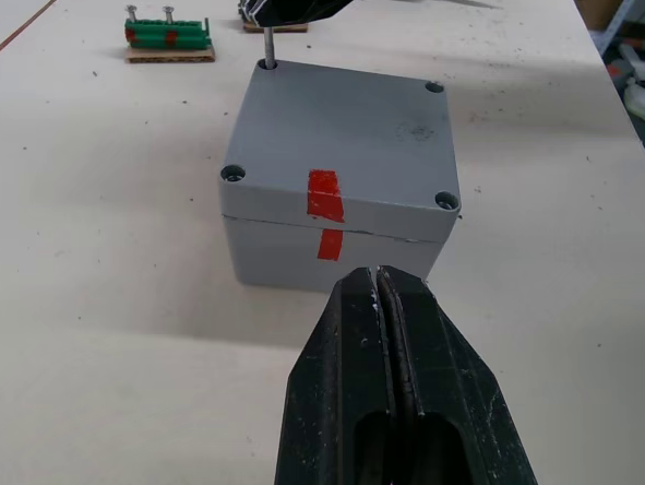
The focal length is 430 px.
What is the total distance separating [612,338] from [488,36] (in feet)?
0.784

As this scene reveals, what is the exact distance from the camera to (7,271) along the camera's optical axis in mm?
167

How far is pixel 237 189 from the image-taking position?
0.133m

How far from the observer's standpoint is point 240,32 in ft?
0.926

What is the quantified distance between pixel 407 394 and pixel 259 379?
3.79 inches

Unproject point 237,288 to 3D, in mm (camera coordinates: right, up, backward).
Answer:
(-33, -18, -169)

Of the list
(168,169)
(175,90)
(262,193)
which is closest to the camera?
(262,193)

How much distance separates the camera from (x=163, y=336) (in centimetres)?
15.5

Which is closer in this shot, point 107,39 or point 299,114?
point 299,114

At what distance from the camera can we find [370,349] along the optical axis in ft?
0.222

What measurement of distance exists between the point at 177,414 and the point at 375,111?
0.410 feet

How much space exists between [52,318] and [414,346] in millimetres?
144

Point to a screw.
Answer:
(267, 47)

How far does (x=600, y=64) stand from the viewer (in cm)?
30.1

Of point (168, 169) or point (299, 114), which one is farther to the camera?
point (168, 169)

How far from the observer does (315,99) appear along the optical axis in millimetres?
159

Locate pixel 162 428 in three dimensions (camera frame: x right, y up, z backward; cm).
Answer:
(-5.1, -5.9, -13.7)

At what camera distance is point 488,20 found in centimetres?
32.7

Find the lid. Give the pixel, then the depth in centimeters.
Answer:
(344, 137), 14.8 centimeters
